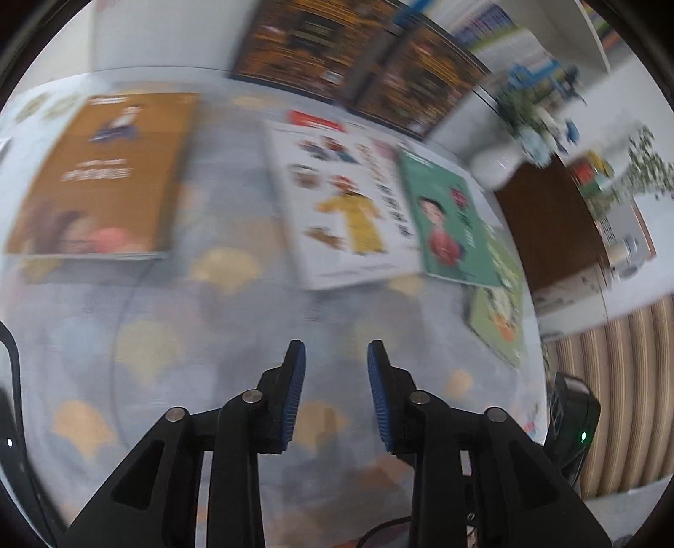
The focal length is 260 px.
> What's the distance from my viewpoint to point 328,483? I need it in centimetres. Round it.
17 cm
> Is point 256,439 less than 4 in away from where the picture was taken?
yes
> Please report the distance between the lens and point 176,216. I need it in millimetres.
190 mm
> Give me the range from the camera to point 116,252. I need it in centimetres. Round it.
13 cm
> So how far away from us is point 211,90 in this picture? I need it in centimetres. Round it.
27 cm
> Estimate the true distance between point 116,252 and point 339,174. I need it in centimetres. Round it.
25 cm
